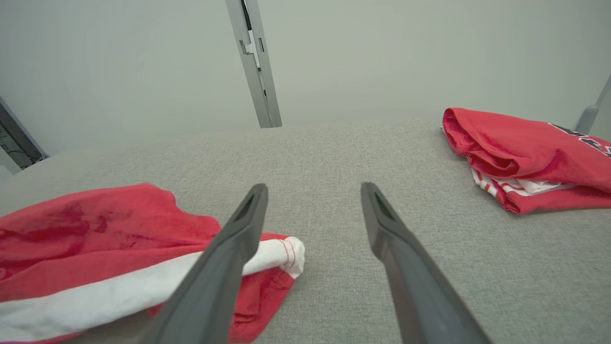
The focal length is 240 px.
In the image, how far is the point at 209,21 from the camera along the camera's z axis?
62.3 cm

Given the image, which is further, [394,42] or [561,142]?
[394,42]

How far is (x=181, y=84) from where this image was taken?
28.74 inches

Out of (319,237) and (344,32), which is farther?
(344,32)

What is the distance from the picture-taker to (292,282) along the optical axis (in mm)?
179

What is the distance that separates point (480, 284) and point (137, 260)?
0.255 metres

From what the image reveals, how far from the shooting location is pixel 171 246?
0.175 meters

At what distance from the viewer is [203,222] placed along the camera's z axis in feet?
0.662

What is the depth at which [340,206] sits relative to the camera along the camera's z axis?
0.828ft

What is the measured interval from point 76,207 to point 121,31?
72.5 centimetres

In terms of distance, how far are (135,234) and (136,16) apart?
734 mm

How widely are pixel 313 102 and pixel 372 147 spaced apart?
424 mm

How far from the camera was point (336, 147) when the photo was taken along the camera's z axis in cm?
35.5

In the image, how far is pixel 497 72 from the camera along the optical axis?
626 millimetres

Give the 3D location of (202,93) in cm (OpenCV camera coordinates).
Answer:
(-32.2, -24.6, 74.0)

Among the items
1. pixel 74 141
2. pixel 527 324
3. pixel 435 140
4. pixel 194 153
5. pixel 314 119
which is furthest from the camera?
pixel 74 141

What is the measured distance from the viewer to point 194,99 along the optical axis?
0.756 m

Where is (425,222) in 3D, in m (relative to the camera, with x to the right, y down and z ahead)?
(0.115, 0.048, 0.224)

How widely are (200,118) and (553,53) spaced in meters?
1.035

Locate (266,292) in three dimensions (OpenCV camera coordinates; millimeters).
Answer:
(-28, 90, 175)

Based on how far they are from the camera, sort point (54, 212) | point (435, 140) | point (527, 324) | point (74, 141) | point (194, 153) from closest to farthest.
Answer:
point (527, 324)
point (54, 212)
point (435, 140)
point (194, 153)
point (74, 141)

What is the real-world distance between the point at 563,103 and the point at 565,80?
70 mm

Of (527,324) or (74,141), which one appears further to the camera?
(74,141)
